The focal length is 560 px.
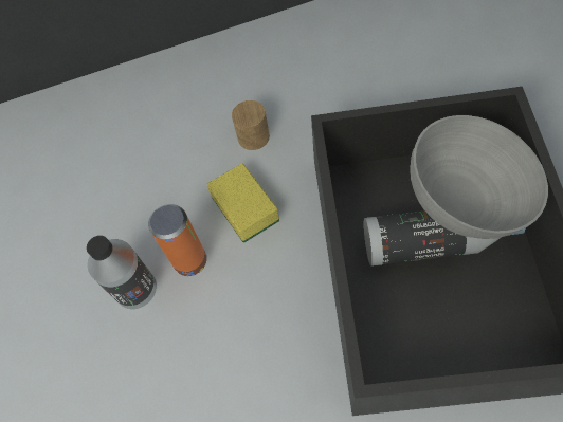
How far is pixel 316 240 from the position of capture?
0.845 m

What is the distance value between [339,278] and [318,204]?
214 millimetres

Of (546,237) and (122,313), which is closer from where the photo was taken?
(546,237)

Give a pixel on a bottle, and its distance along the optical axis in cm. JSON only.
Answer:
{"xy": [120, 272], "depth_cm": 72.4}

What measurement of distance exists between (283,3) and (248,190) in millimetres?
436

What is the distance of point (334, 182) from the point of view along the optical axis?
2.917 feet

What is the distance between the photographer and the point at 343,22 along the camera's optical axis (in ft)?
3.488

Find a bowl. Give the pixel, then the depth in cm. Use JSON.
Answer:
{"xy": [477, 178], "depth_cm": 78.4}

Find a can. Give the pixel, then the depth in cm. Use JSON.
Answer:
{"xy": [178, 239], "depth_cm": 73.1}

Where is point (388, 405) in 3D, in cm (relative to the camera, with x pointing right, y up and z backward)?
(13.0, -23.6, -67.2)

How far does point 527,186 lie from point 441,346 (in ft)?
0.788

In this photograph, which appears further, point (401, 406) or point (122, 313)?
point (122, 313)

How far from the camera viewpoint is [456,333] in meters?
0.755

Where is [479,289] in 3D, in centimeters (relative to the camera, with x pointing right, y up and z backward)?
(27.7, -11.0, -78.2)

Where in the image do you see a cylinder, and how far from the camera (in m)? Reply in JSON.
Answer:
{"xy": [251, 125], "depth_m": 0.884}

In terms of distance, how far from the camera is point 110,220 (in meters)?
0.896

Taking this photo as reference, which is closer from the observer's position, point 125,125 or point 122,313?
point 122,313

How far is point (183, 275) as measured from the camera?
2.725ft

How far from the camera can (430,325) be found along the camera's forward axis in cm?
76.3

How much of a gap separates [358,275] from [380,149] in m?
0.207

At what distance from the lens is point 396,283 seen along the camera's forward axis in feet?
2.614
